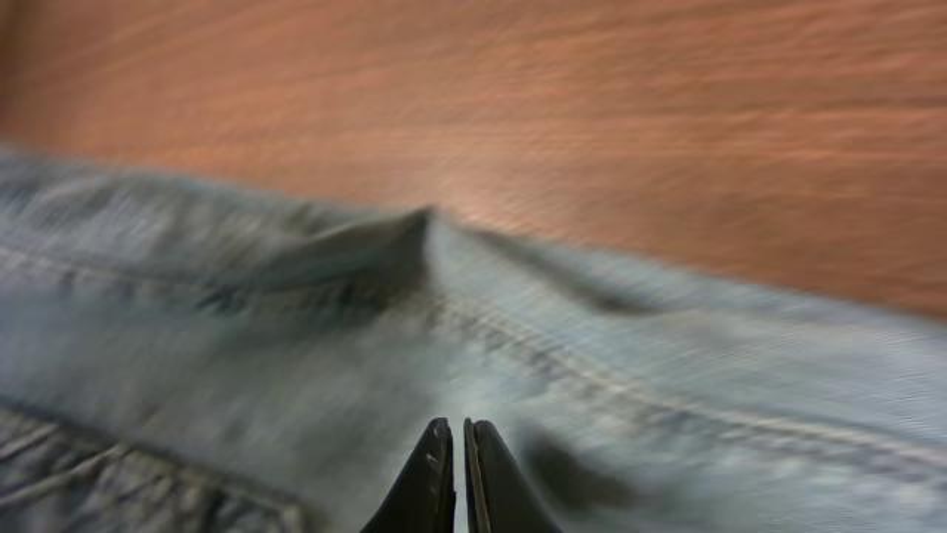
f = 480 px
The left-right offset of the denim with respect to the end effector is 2.9 centimeters to the left.
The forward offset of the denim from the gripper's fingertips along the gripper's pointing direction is 6.5 centimeters.
